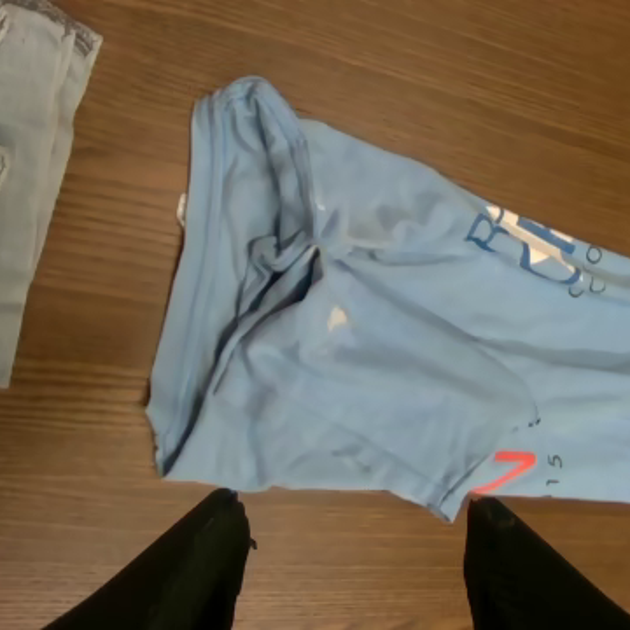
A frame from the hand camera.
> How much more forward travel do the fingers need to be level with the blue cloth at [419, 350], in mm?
275
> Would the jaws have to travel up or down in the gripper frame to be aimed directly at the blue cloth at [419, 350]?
down
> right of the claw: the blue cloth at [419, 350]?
Yes
